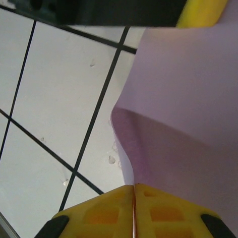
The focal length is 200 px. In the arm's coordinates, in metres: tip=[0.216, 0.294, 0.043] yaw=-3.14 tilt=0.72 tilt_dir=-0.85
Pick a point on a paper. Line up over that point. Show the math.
Paper: pixel (209, 99)
Where the gripper would land: (160, 179)
Offset right in the picture ≈ 0.030 m
Offset up in the picture ≈ 0.046 m
Picture right, in the arm's axes = (cos(yaw), sin(yaw)) = (cos(-3.14), sin(-3.14)) = (-1.000, -0.002)
Picture up, in the arm's axes = (-sin(yaw), cos(yaw)) = (0.002, -1.000)
Move = offset right * picture right + offset up * picture up = 0.030 * (-1.000, -0.002) + 0.046 * (0.002, -1.000) = (-0.030, -0.046) m
Goal = tip + move = (0.216, 0.294) + (-0.030, -0.046) = (0.186, 0.248) m
Distance to move = sqrt((-0.030)^2 + (-0.046)^2) = 0.055 m
Lined up before moving (within 0.02 m)? 0.055 >= 0.02, so no
